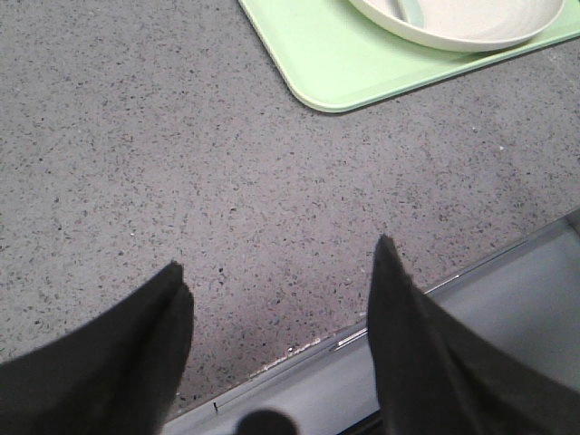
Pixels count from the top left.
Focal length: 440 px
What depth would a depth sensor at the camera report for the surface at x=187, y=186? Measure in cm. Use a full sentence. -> The surface at x=187, y=186 lies at roughly 29.6 cm from the camera.
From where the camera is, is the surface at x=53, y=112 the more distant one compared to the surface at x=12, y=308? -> yes
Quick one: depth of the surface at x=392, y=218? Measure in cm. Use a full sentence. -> Seen from the camera, the surface at x=392, y=218 lies at a depth of 30.3 cm.
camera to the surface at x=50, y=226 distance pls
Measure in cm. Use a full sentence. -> The distance between the lens and the surface at x=50, y=226 is 27.1 cm.
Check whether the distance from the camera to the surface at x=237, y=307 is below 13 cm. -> no
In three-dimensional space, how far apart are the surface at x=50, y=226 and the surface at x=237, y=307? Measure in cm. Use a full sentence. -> The surface at x=237, y=307 lies at a distance from the surface at x=50, y=226 of about 12.4 cm.
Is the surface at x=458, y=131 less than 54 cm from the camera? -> yes
